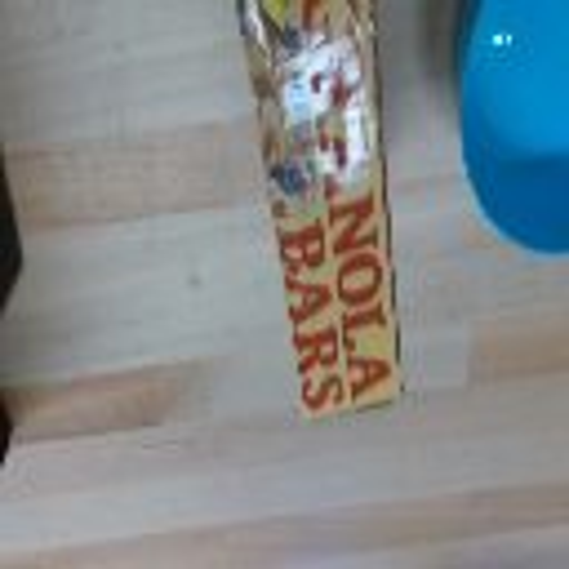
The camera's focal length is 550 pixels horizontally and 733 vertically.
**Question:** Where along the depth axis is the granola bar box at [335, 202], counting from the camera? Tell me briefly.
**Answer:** Roughly 16.4 cm from the viewpoint.

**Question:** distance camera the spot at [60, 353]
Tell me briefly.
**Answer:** 33.8 cm or so.

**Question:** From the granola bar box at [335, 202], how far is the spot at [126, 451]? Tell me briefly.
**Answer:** Estimated: 26.0 cm.

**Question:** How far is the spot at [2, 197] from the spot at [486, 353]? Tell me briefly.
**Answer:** Around 28.6 cm, point to point.

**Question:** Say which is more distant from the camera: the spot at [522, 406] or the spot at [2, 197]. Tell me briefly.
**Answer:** The spot at [522, 406], I'd say.

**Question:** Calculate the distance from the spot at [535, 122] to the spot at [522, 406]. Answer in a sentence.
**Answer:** They're about 14.7 cm apart.

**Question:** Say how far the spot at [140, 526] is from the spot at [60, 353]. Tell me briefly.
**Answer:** ~12.1 cm

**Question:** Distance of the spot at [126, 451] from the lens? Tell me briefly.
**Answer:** About 37.0 cm.

